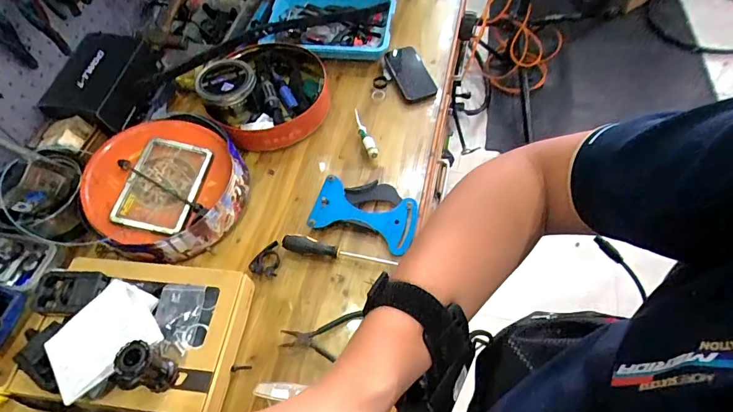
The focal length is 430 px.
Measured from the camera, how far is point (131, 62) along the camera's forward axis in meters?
0.898

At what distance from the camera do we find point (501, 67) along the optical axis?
2389 millimetres

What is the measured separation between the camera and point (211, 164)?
2.738 ft

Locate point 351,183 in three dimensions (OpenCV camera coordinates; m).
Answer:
(-0.030, -0.047, 0.886)

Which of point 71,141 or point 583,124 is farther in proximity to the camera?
point 583,124

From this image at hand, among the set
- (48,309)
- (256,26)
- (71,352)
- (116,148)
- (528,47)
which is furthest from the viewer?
(528,47)

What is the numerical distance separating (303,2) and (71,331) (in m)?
0.920

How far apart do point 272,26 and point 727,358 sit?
43.22 inches

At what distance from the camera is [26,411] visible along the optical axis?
2.164 feet

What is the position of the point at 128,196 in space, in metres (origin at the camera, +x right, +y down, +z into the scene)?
(-0.435, -0.018, 0.784)

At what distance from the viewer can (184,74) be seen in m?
0.989

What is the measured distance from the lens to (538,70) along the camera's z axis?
237.8cm

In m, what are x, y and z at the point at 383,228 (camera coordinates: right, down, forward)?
(0.032, 0.042, 0.809)

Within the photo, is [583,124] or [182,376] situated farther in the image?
[583,124]

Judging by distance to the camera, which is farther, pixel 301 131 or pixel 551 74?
pixel 551 74

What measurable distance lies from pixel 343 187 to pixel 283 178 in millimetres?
144

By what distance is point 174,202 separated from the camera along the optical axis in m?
0.778

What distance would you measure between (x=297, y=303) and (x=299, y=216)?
17.8 centimetres

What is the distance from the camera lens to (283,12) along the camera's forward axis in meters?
1.133

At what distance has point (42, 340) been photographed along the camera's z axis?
25.73 inches

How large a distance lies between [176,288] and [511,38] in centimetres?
230.3

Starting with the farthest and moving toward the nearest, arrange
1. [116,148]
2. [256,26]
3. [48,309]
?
[256,26] → [116,148] → [48,309]

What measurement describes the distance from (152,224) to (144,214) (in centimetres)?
2.7
